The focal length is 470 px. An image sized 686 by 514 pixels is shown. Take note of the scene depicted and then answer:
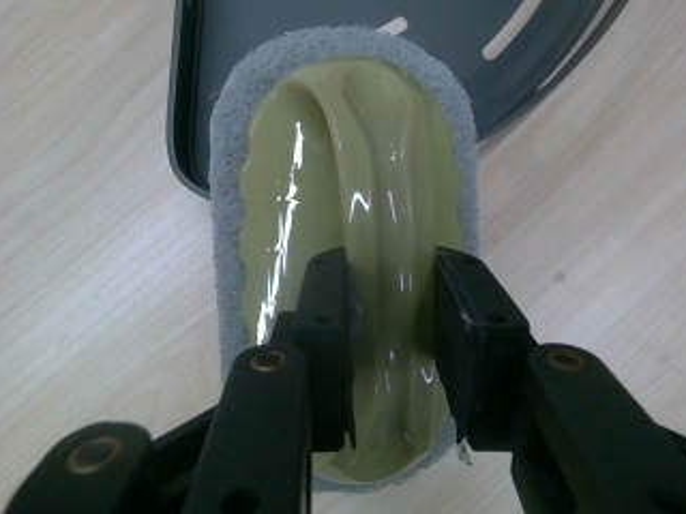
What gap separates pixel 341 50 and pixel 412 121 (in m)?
0.024

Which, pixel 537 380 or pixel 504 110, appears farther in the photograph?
pixel 504 110

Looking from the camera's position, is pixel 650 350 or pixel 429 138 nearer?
pixel 429 138

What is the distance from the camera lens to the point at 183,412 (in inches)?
9.35

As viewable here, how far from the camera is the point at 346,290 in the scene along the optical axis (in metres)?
0.088

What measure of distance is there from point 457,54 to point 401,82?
0.532 feet

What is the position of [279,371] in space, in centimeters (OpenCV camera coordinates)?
(-0.9, 1.7, 6.9)

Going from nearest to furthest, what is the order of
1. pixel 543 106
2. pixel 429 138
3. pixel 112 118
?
pixel 429 138, pixel 112 118, pixel 543 106

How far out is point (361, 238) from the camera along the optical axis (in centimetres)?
9.6

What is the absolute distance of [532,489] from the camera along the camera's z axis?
0.071m

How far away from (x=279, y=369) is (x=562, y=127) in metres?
0.239

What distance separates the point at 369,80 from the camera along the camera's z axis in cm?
9.9

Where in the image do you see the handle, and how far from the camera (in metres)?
(386, 215), 0.097 metres

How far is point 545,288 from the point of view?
0.839 feet

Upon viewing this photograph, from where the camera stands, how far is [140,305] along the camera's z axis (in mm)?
231

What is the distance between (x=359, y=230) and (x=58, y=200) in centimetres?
19.1

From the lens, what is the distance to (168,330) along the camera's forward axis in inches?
9.21

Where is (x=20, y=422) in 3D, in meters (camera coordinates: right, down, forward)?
(-0.159, 0.082, 0.228)
